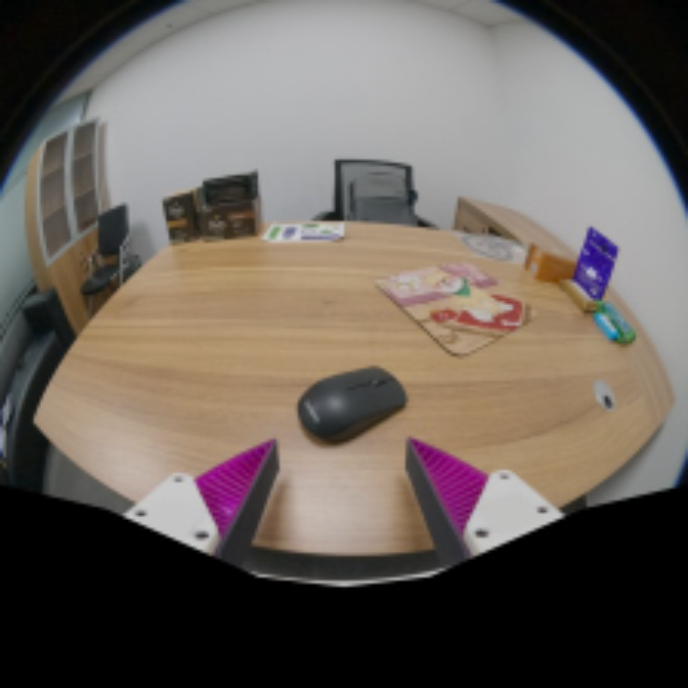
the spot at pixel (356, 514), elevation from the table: 0.000 m
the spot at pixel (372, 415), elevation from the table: 0.020 m
